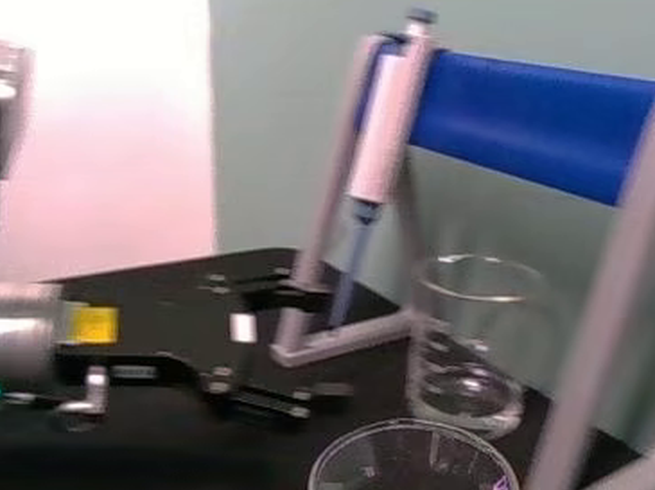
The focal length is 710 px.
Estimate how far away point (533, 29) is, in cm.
53.1
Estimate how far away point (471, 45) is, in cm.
59.0
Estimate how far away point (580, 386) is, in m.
0.380
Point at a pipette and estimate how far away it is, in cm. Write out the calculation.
Pixel: (392, 108)
Edge pixels: (335, 326), (416, 12)
Apparent size = sqrt((416 - 335)^2 + (326 - 12)^2) = 324 px
Physical size: about 23.0 cm
Depth = focal length * physical size / apparent size = 710 * 23.0 / 324 = 50.4 cm
